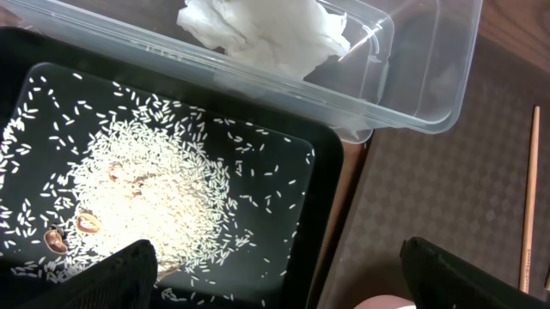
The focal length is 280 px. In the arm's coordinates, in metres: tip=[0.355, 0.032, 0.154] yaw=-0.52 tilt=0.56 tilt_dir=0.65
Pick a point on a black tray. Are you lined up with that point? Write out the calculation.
Black tray: at (29, 50)
Going straight down, the gripper lands at: (232, 201)
Gap right in the picture ≈ -0.154 m
Gap up in the picture ≈ 0.116 m
Picture right, in the arm's axes = (cos(yaw), sin(yaw)) = (cos(-0.52), sin(-0.52)) = (0.868, -0.497)
Picture up, in the arm's axes = (-sin(yaw), cos(yaw)) = (0.497, 0.868)
Move = gap right × picture right + gap up × picture up = -0.154 × (0.868, -0.497) + 0.116 × (0.497, 0.868) = (-0.076, 0.177) m
New position = tip + move = (0.355, 0.032) + (-0.076, 0.177) = (0.279, 0.209) m
Length of the move = √((-0.076)² + 0.177²) = 0.193 m
Lined up (within 0.02 m)? 0.193 ≥ 0.02, so no
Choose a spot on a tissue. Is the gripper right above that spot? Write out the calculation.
Tissue: at (279, 34)
Going straight down, the gripper lands at: (232, 201)
Gap right in the picture ≈ 0.033 m
Gap up in the picture ≈ 0.143 m
Picture right, in the arm's axes = (cos(yaw), sin(yaw)) = (cos(-0.52), sin(-0.52)) = (0.868, -0.497)
Picture up, in the arm's axes = (-sin(yaw), cos(yaw)) = (0.497, 0.868)
Move = gap right × picture right + gap up × picture up = 0.033 × (0.868, -0.497) + 0.143 × (0.497, 0.868) = (0.100, 0.108) m
New position = tip + move = (0.355, 0.032) + (0.100, 0.108) = (0.455, 0.140) m
Length of the move = √(0.100² + 0.108²) = 0.147 m
Lined up (within 0.02 m)? 0.147 ≥ 0.02, so no
